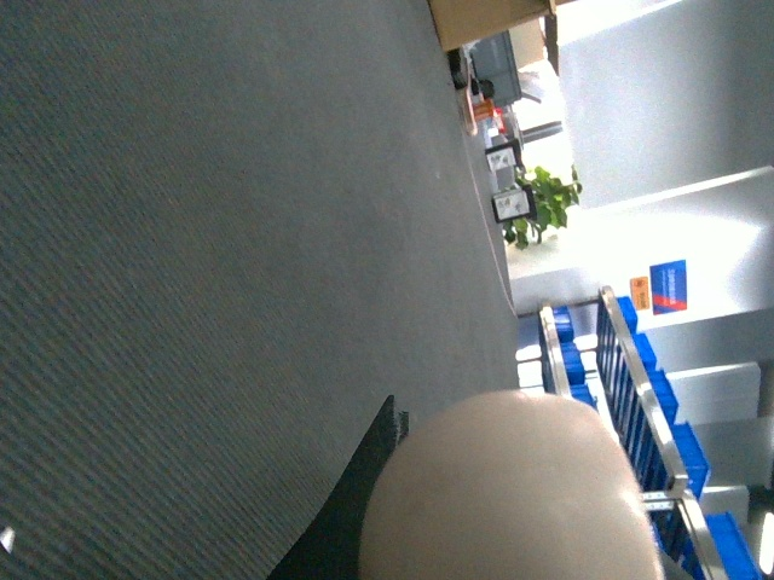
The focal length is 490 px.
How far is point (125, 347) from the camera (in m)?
0.133
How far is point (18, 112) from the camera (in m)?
0.118
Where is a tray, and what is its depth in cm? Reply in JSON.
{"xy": [508, 496], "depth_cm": 6.8}
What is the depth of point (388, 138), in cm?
45.7
